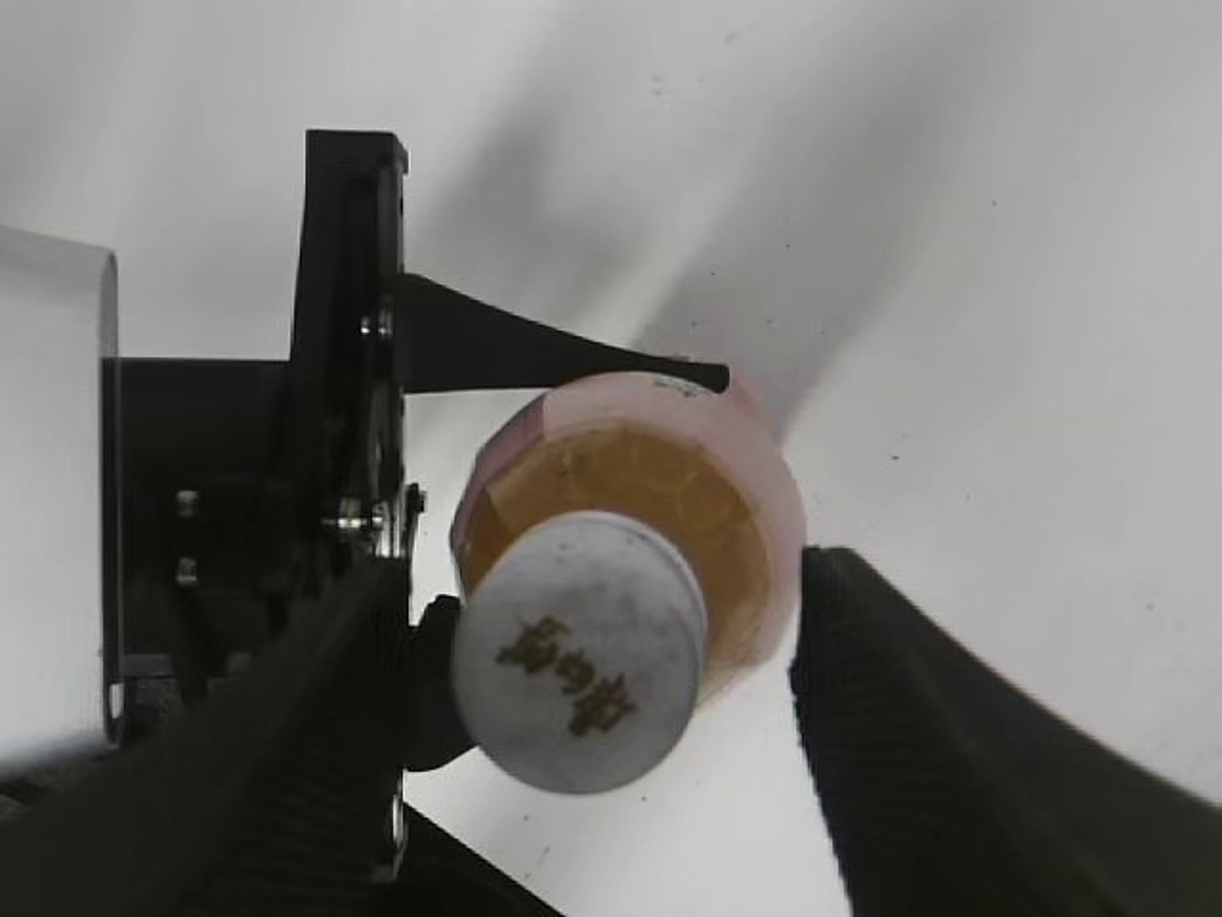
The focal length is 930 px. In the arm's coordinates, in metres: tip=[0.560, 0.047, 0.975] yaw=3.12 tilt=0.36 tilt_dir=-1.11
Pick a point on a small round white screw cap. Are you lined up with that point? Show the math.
Small round white screw cap: pixel (579, 650)
Spot straight below the gripper: (606, 620)
Offset right in the image ≈ -0.001 m
Offset up in the image ≈ 0.002 m
Image right, in the arm's axes = (cos(yaw), sin(yaw)) = (cos(3.12), sin(3.12)) = (-1.000, 0.022)
Image up, in the arm's axes = (-sin(yaw), cos(yaw)) = (-0.022, -1.000)
Move = offset right × image right + offset up × image up = -0.001 × (-1.000, 0.022) + 0.002 × (-0.022, -1.000) = (0.001, -0.002) m
Goal = tip + move = (0.560, 0.047) + (0.001, -0.002) = (0.561, 0.045) m
Distance to move = √(0.001² + (-0.002)²) = 0.002 m
Lined up (within 0.02 m)? 0.002 < 0.02, so yes
